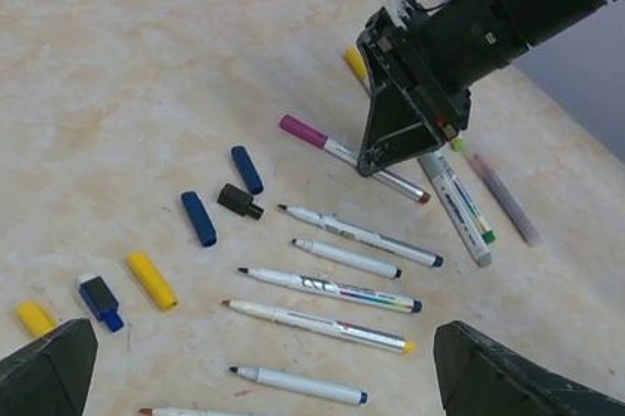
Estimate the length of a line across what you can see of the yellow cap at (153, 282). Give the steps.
Actual size ~ 4.3 cm
Opposite edges: (133, 254), (172, 308)
Apparent size = sqrt((172 - 133)**2 + (308 - 254)**2) = 67 px
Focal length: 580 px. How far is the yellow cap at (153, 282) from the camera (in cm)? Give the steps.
Distance = focal length * actual size / apparent size = 580 * 4.3 / 67 = 37.2 cm
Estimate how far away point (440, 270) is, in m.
0.458
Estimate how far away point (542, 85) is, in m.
0.732
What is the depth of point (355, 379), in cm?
37.5
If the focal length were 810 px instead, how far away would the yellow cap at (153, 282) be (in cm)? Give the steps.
Distance = focal length * actual size / apparent size = 810 * 4.3 / 67 = 52.0 cm
